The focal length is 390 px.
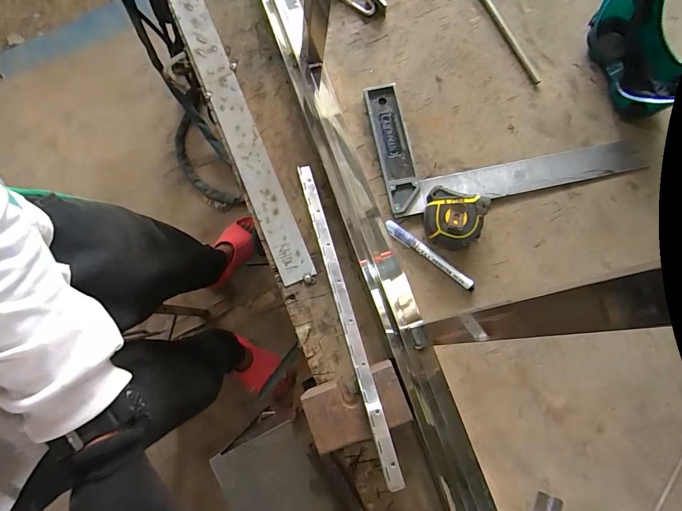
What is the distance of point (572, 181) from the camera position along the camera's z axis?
525 millimetres

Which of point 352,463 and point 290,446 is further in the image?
point 290,446

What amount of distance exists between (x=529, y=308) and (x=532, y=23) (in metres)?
0.423

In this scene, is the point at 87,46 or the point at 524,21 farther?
the point at 87,46

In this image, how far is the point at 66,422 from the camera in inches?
10.85

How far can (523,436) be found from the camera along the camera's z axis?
462 millimetres

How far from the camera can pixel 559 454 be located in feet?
1.504

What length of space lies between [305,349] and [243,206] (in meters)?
0.896

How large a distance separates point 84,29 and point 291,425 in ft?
5.511

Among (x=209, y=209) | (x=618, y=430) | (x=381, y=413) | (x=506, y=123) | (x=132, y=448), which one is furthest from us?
(x=209, y=209)

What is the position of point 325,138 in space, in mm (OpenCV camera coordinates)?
(-22, -161, 535)

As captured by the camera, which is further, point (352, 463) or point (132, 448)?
point (352, 463)

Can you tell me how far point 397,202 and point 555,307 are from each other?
238mm

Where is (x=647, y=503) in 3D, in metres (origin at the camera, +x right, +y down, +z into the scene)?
(0.351, 0.285, 0.448)

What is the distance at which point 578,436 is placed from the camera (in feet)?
1.514

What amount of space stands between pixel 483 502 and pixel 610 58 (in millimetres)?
609

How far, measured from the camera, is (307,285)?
50.8 centimetres

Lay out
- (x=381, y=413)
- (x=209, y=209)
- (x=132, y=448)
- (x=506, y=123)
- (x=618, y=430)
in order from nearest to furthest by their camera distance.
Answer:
(x=132, y=448) < (x=381, y=413) < (x=618, y=430) < (x=506, y=123) < (x=209, y=209)

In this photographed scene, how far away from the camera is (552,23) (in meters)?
0.576

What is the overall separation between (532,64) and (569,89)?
0.206 feet

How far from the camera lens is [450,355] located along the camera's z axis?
0.485 meters

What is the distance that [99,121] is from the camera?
1.394 m

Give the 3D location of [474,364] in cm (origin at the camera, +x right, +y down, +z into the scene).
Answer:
(16.5, 13.4, 48.2)
